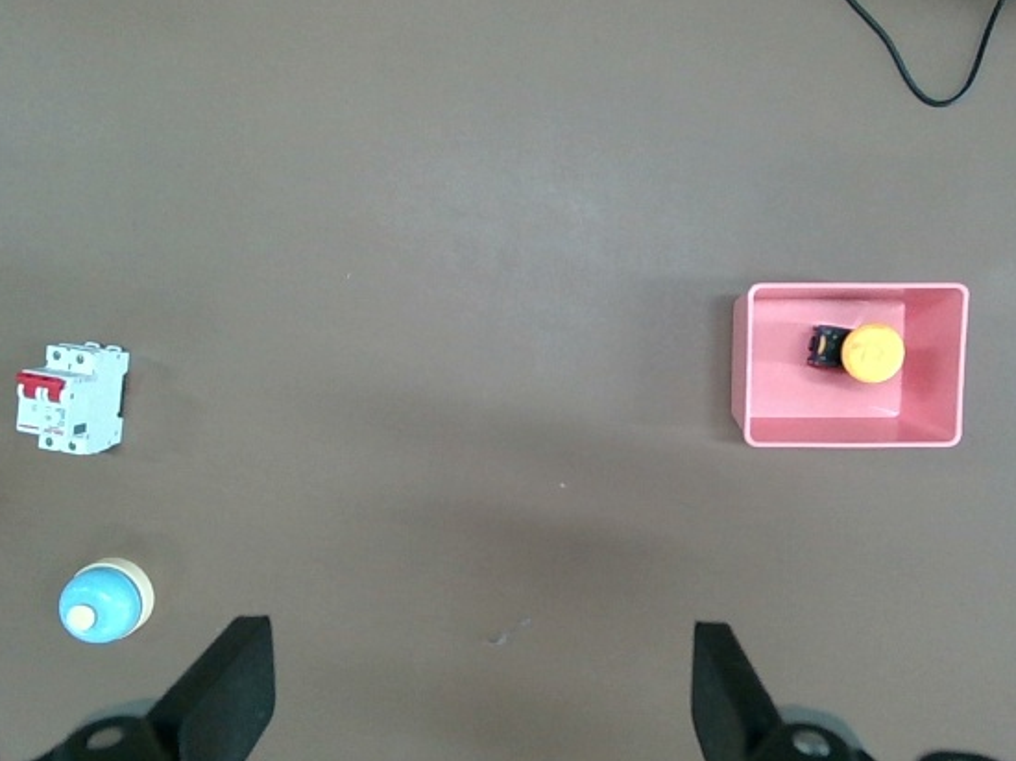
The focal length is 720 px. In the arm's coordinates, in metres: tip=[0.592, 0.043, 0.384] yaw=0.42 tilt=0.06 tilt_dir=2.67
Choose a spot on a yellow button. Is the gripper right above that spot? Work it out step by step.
Yellow button: at (874, 350)
Spot straight below the gripper: (537, 423)
Offset right in the image ≈ 0.219 m
Offset up in the image ≈ 0.057 m
Image right, in the arm's axes = (cos(yaw), sin(yaw)) = (cos(0.42), sin(0.42)) = (0.913, 0.408)
Image up, in the arm's axes = (-sin(yaw), cos(yaw)) = (-0.408, 0.913)
Move = offset right × image right + offset up × image up = 0.219 × (0.913, 0.408) + 0.057 × (-0.408, 0.913) = (0.177, 0.141) m
Goal = tip + move = (0.592, 0.043) + (0.177, 0.141) = (0.769, 0.184) m
Distance to move = √(0.177² + 0.141²) = 0.226 m
Lined up (within 0.02 m)? 0.226 ≥ 0.02, so no
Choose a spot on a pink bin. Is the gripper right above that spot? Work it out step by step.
Pink bin: at (787, 403)
Spot straight below the gripper: (537, 423)
Offset right in the image ≈ 0.189 m
Offset up in the image ≈ 0.014 m
Image right, in the arm's axes = (cos(yaw), sin(yaw)) = (cos(0.42), sin(0.42)) = (0.913, 0.408)
Image up, in the arm's axes = (-sin(yaw), cos(yaw)) = (-0.408, 0.913)
Move = offset right × image right + offset up × image up = 0.189 × (0.913, 0.408) + 0.014 × (-0.408, 0.913) = (0.167, 0.090) m
Goal = tip + move = (0.592, 0.043) + (0.167, 0.090) = (0.759, 0.133) m
Distance to move = √(0.167² + 0.090²) = 0.190 m
Lined up (within 0.02 m)? 0.190 ≥ 0.02, so no
